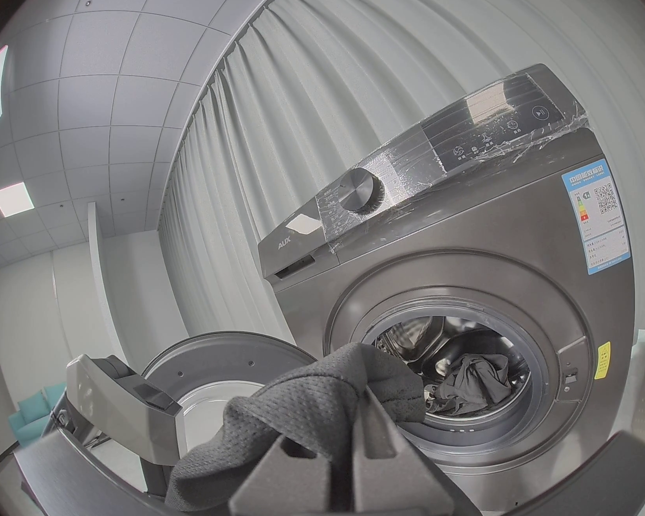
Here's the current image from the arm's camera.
1. Of point [250, 173] and point [475, 141], which lies nearer to the camera?
Point [475, 141].
2. Can you tell if point [226, 230] is more than 1 metre away from the camera? True or false?
True.
3. Give the depth of point [224, 290] relative to the camera. A rough figure will do.
1.8 metres.
4. closer one? point [172, 210] / point [297, 236]
Point [297, 236].
5. Compute the depth of point [461, 220] in camera coordinates. A rough figure will do.
0.2 metres.
6. If you stretched a string from point [172, 210] straight to point [226, 230], how long would it be? A rough figure will do.
2.1 metres.
